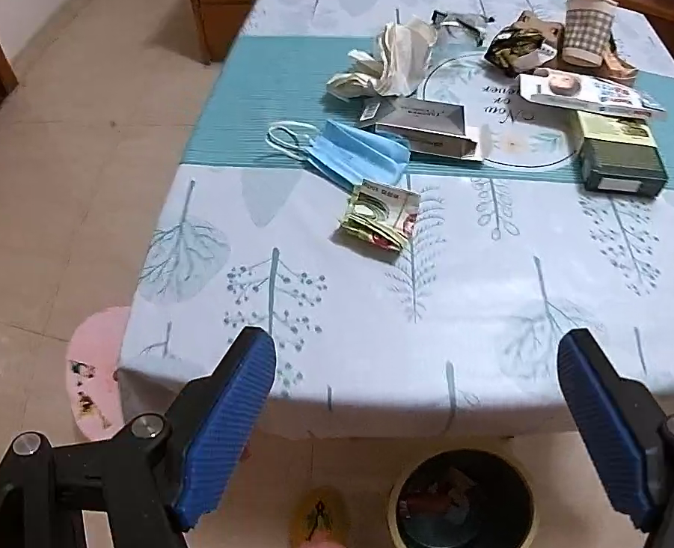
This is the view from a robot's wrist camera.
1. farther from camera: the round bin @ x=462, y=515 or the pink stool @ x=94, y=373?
round bin
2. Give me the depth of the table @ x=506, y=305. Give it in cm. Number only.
35.3
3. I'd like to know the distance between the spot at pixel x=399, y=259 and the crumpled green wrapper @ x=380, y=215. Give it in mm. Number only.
39
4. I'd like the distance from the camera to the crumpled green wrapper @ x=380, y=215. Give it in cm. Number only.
38.0
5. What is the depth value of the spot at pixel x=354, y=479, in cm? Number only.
90.0
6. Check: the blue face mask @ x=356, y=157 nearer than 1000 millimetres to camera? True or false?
True
